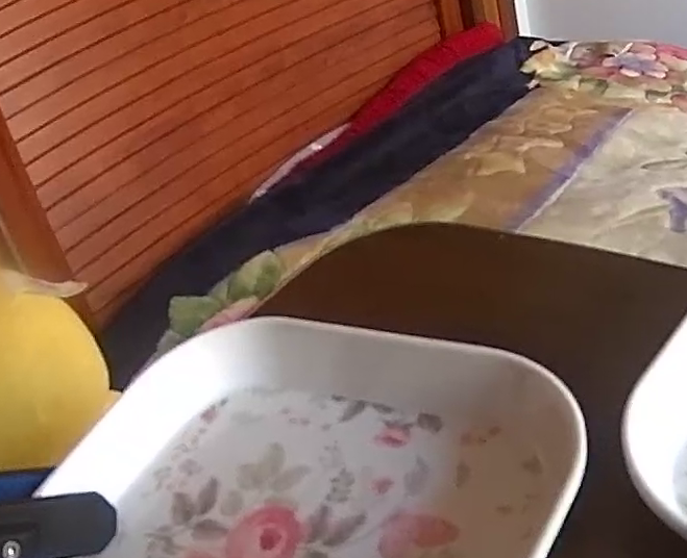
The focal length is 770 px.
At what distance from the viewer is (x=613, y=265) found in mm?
265

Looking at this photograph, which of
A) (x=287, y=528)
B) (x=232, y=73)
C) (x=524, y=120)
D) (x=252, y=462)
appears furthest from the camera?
(x=524, y=120)

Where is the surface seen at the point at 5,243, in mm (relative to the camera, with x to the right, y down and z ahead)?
(-333, -48, 712)

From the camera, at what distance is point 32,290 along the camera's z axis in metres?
0.572

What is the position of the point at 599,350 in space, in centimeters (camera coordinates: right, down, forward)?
(7.9, 2.1, 22.8)

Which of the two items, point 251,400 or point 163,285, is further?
point 163,285

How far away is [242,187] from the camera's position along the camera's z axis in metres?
0.906

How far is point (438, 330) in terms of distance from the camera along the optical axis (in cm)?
26.1

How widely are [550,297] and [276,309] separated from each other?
0.106 m

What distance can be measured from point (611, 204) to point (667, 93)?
0.340 m

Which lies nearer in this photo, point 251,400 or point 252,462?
point 252,462

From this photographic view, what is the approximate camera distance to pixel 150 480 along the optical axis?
213mm

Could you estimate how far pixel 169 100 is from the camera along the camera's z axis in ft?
2.651

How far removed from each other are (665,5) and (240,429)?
195.7 cm

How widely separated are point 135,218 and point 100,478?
623 mm

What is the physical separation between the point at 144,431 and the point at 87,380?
374 millimetres

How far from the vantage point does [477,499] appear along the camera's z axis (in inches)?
6.87

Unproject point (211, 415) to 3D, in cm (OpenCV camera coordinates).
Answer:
(-4.0, 4.0, 22.9)

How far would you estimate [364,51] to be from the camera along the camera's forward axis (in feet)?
3.316

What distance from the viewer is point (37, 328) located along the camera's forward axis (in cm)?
55.1

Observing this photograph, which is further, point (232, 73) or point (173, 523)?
point (232, 73)

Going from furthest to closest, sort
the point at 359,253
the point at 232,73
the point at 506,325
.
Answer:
the point at 232,73 → the point at 359,253 → the point at 506,325
